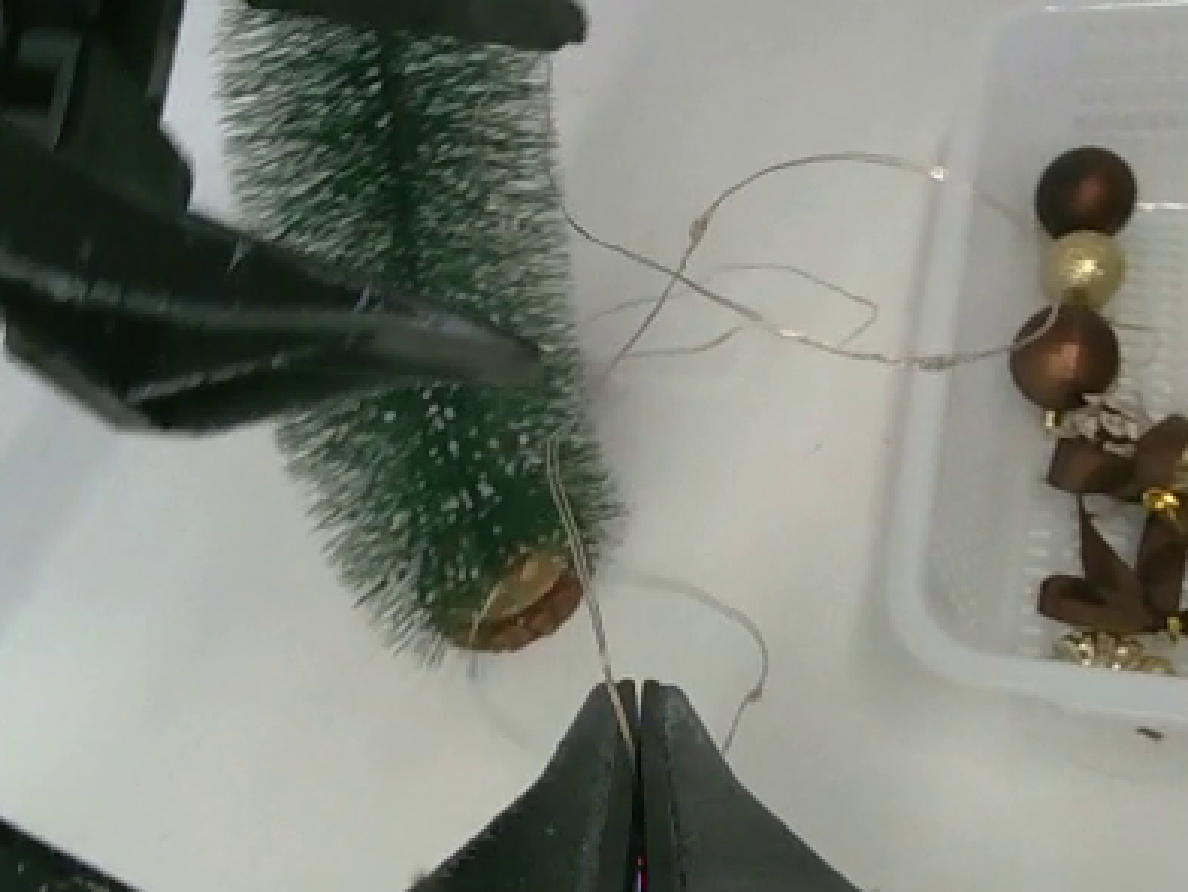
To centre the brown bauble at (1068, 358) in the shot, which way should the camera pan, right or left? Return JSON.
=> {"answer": "right"}
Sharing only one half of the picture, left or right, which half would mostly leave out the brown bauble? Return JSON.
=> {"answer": "left"}
